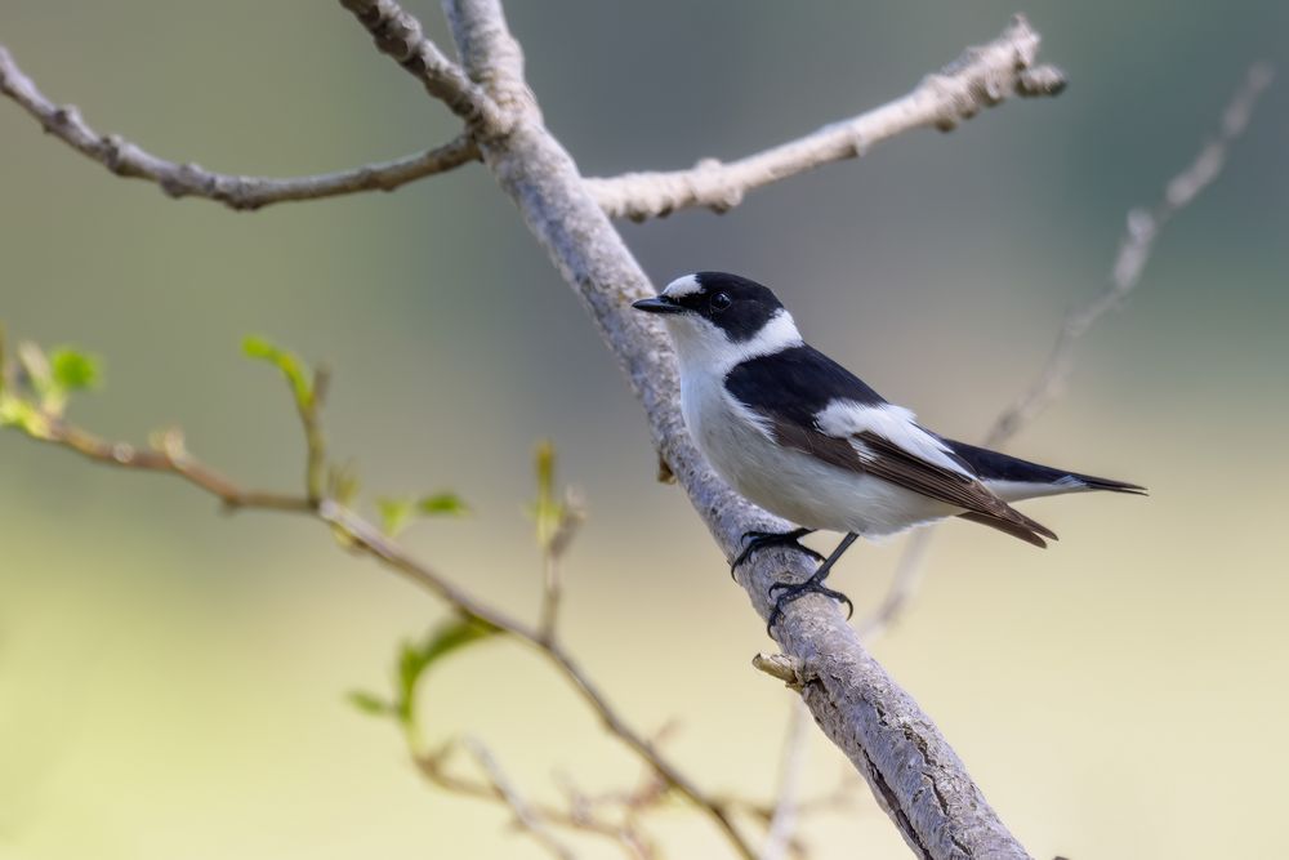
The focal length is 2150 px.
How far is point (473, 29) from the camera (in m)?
0.51
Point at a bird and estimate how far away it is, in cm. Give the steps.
Position in the image: (825, 435)
Endpoints: (632, 303), (1046, 543)
Apparent size = √((1046 - 632)² + (543 - 303)²) = 479 px
Real size ≈ 11.3 cm
Distance from the camera = focal length × real size / apparent size = 2150 × 11.3 / 479 = 50.7 cm
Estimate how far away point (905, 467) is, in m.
0.50
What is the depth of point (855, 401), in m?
0.52
